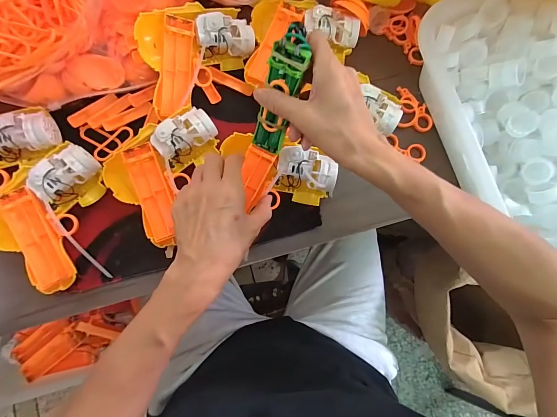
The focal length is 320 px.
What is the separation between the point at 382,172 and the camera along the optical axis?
0.26 meters

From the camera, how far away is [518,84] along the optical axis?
359 mm

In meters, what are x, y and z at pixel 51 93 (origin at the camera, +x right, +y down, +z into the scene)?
(-0.264, -0.134, 0.377)

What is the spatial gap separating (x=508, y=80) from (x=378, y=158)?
221mm

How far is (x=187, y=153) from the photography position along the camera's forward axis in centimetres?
38.0

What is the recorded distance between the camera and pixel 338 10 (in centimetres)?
41.3

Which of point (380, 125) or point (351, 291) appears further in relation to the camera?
point (351, 291)

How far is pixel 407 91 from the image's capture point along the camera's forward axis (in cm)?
43.3

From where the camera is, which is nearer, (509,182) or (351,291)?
(509,182)

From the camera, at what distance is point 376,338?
50.7cm

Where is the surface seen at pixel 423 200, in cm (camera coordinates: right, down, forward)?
(11.9, -0.6, 26.6)

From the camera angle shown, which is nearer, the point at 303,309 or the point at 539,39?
the point at 539,39

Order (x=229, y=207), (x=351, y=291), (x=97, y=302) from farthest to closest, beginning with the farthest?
(x=351, y=291) > (x=97, y=302) > (x=229, y=207)

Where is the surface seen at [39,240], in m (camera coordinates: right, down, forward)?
(-0.260, 0.035, 0.352)

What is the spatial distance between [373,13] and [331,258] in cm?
36.1

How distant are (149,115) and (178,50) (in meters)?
0.09

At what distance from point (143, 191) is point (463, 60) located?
0.40 metres

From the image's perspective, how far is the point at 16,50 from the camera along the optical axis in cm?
32.0

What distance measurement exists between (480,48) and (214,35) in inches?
12.05

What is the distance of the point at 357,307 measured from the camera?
506 mm

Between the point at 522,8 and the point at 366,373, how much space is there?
1.549 ft

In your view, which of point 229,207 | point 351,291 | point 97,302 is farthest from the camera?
point 351,291

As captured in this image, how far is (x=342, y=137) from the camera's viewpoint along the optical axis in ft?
0.87
